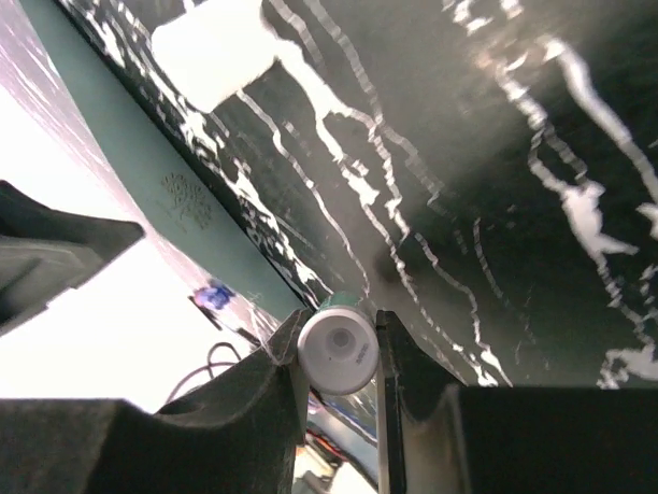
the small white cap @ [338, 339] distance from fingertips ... 1.1 in.
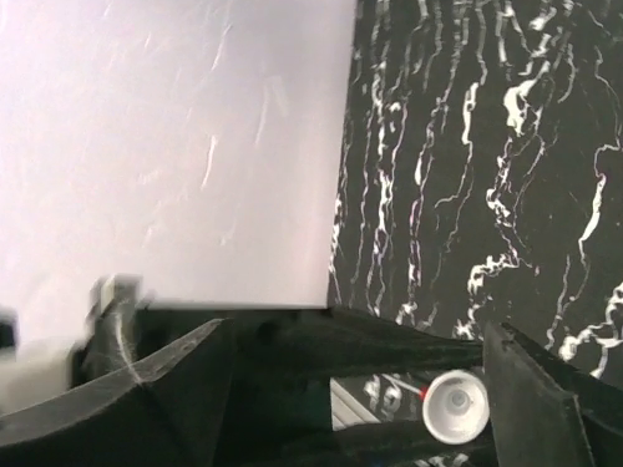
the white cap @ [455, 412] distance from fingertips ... 1.5 in.
